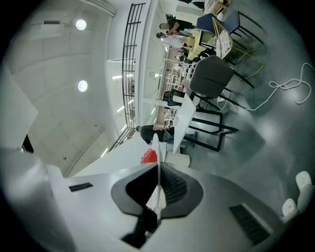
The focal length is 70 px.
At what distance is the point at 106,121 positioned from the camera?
5.403 m

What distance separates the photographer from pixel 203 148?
146.8 cm

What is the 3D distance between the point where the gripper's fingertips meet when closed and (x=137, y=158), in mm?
2423

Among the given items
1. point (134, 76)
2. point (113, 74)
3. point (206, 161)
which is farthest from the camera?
point (113, 74)

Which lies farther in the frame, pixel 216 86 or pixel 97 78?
pixel 97 78

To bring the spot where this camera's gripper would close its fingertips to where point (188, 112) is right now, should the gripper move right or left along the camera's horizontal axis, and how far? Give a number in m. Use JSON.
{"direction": "right", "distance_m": 0.325}

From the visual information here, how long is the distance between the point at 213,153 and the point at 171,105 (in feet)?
5.074

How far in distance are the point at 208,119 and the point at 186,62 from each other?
108.69 inches

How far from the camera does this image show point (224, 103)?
42.22 inches

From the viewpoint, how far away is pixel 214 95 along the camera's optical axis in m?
0.699

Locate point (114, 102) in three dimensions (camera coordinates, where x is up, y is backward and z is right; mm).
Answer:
(1987, -5497, -3762)

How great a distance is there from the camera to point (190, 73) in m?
2.733

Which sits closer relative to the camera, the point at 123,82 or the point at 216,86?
the point at 216,86

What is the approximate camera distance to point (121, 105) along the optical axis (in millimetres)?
6553

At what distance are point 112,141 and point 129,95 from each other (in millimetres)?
5329

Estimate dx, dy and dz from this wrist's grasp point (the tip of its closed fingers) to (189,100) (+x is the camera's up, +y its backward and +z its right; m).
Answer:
(0.349, -0.686, 0.358)

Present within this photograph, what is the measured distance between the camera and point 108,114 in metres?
5.270

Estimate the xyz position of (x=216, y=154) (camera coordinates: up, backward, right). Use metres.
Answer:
(-0.472, -1.030, 0.975)

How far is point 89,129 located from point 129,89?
3.709m

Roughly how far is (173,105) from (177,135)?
48.57 inches

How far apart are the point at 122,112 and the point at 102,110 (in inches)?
99.76

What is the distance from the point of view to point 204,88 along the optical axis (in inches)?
25.79

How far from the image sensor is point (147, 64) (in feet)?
9.873

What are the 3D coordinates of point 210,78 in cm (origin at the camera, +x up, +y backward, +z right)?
(45.1, -55.2, 48.7)

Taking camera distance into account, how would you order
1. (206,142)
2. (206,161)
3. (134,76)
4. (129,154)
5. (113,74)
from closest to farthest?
(206,161) < (206,142) < (129,154) < (134,76) < (113,74)

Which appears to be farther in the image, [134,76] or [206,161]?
[134,76]

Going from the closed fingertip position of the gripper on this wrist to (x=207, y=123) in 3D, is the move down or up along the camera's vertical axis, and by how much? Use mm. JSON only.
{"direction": "up", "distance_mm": 85}
